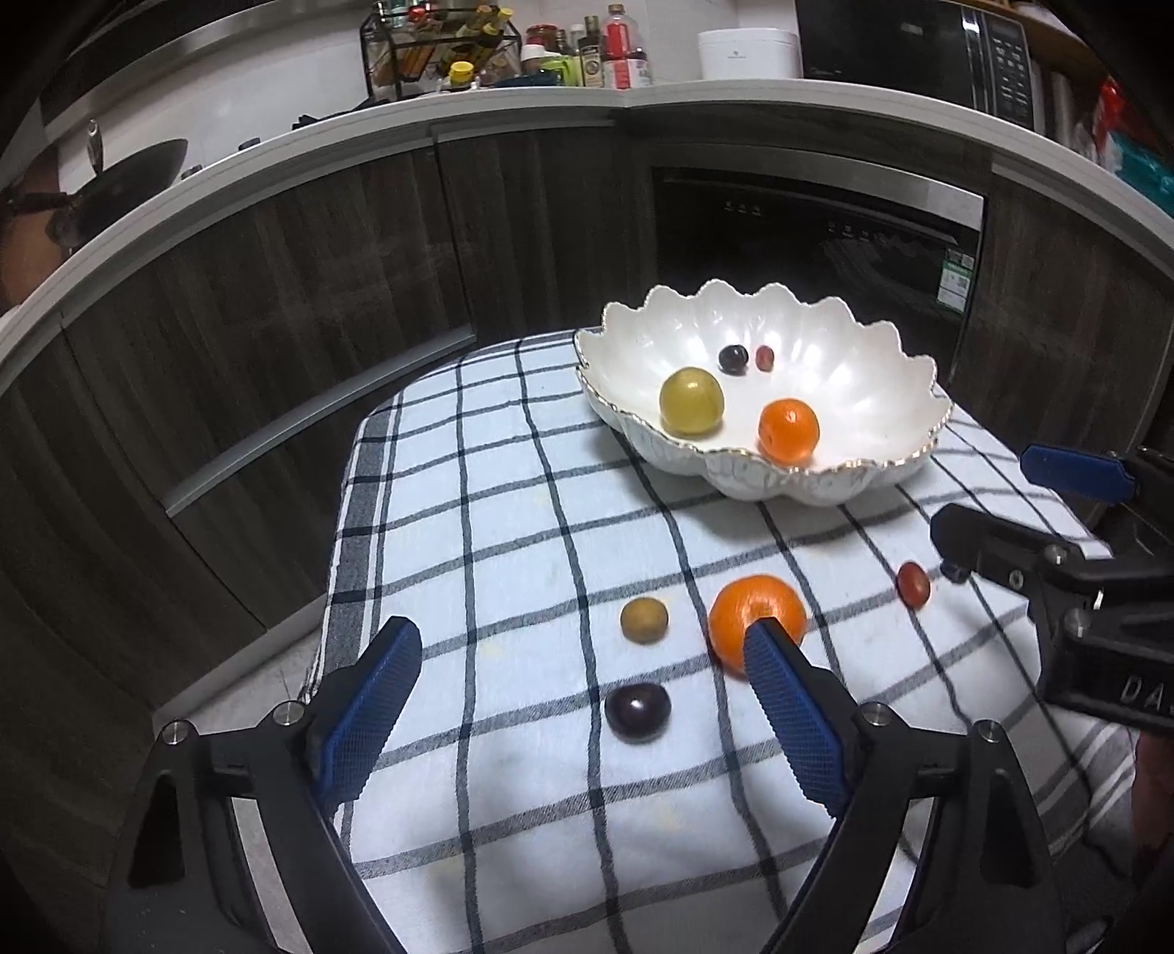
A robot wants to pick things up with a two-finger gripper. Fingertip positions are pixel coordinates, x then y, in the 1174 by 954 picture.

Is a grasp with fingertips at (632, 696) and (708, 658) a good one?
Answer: No

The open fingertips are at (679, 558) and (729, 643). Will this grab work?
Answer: No

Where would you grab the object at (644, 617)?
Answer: [[598, 623], [689, 625]]

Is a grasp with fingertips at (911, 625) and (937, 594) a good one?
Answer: No

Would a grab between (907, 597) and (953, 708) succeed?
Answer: No

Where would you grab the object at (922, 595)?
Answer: [[886, 544], [933, 641]]

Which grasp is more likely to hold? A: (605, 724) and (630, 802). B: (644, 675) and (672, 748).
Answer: B

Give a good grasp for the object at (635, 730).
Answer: [[634, 674], [641, 763]]

